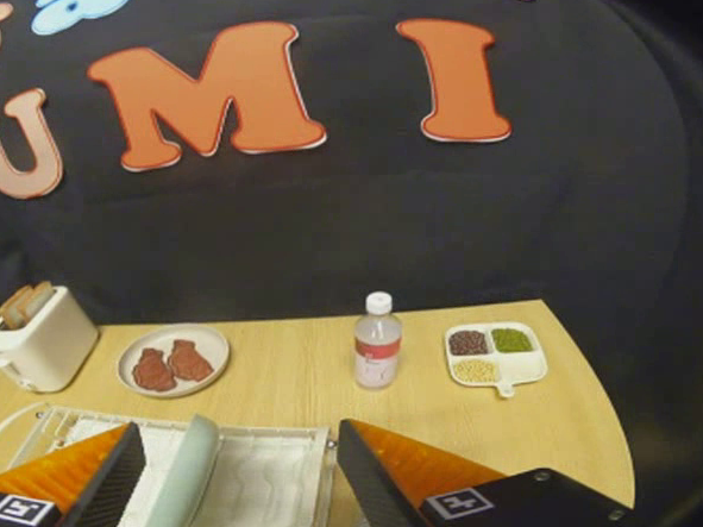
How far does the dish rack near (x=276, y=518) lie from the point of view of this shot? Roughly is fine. 35 cm.
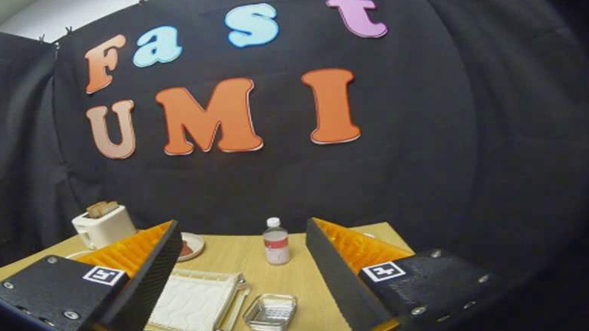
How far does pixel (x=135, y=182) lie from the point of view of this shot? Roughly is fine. 84 cm.
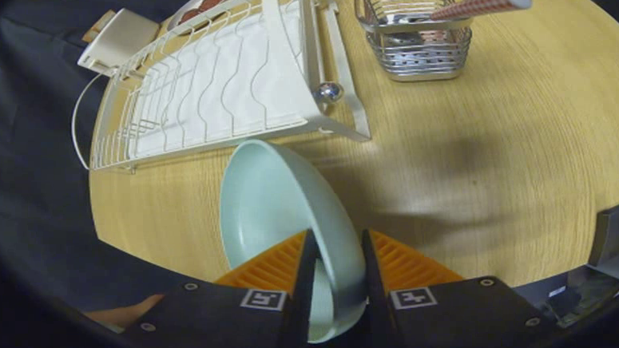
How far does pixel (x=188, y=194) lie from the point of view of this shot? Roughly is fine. 33 cm.
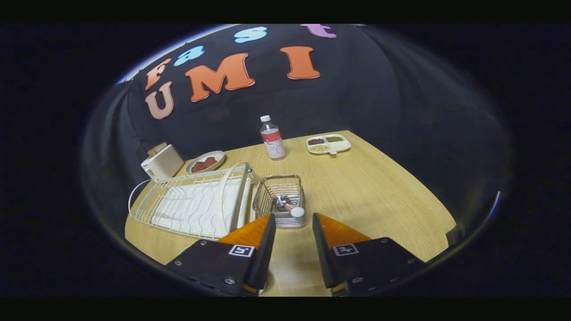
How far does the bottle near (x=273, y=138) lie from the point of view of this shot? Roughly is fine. 47 cm.
